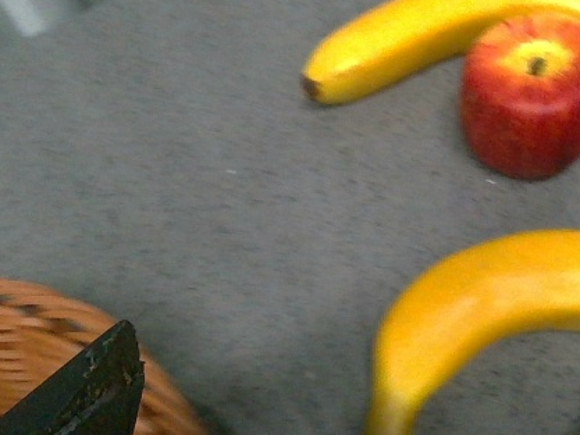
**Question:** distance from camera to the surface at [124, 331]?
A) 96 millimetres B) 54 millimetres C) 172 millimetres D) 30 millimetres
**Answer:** A)

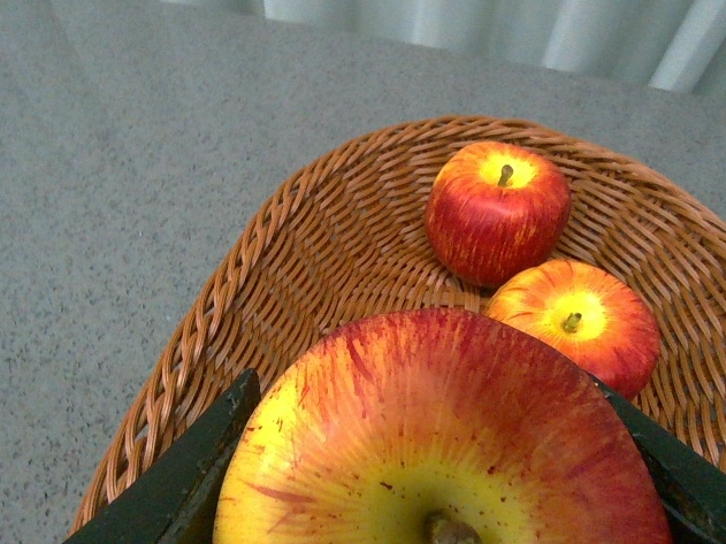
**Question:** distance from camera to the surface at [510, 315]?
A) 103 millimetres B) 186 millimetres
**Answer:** B)

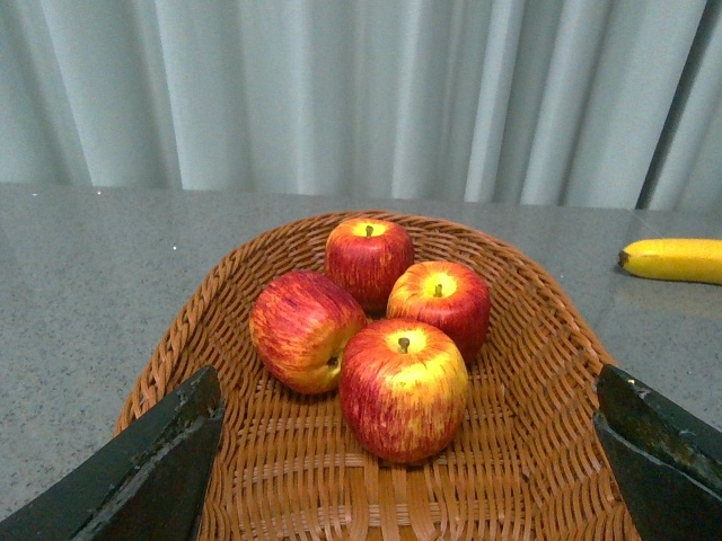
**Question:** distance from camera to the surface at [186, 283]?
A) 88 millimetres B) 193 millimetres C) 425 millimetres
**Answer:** C)

